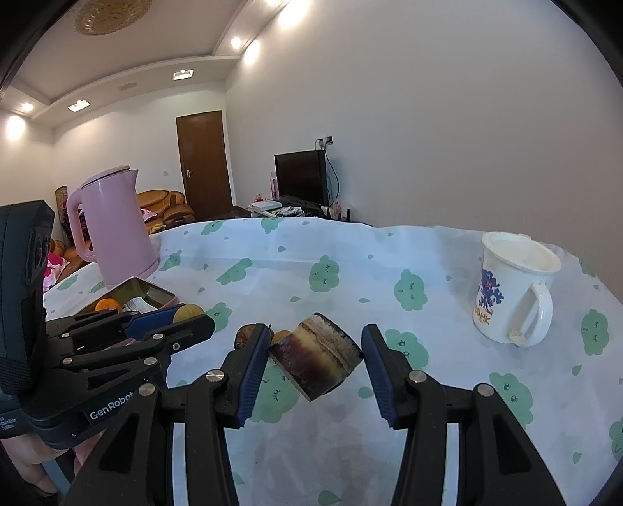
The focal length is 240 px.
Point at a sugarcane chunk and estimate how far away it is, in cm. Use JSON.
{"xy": [316, 362], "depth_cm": 10.0}
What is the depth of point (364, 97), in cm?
124.1
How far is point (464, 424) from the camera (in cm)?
5.9
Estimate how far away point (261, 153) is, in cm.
269.8
